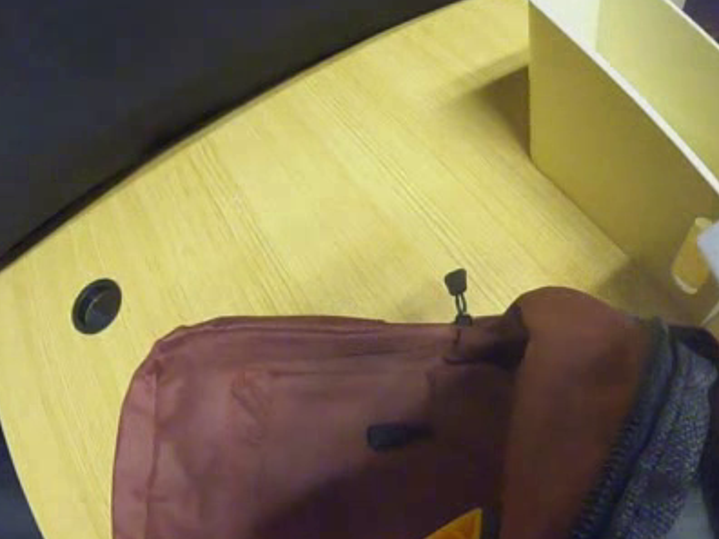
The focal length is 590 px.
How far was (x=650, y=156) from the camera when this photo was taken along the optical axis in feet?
0.97

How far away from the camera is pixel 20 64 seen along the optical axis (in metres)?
0.34

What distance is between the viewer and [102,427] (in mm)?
409

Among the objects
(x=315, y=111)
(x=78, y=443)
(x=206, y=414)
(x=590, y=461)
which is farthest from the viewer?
(x=315, y=111)

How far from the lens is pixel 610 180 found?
0.35 metres

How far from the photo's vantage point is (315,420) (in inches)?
12.43

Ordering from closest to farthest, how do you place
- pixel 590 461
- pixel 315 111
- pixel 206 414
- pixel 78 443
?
pixel 590 461, pixel 206 414, pixel 78 443, pixel 315 111

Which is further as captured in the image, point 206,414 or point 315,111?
point 315,111

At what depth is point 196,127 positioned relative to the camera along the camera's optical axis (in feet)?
1.80

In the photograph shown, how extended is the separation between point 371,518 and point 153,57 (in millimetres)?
397

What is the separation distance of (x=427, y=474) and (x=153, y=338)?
257 millimetres

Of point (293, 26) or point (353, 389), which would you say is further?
point (293, 26)

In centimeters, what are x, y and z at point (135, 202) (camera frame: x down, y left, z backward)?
(-7.2, 21.5, -52.1)

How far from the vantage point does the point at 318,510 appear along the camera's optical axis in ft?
0.96

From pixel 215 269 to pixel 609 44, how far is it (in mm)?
365

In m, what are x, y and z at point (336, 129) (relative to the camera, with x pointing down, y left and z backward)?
(-0.142, 0.024, -0.512)

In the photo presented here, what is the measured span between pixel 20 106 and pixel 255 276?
244 mm

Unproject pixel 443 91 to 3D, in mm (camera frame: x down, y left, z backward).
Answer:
(-187, -72, -511)

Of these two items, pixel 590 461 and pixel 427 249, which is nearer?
pixel 590 461

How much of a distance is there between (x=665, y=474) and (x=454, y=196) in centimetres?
36.4

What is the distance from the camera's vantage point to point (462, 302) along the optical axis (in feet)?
1.32

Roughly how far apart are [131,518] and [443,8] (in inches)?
22.64

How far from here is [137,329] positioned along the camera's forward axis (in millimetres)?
451
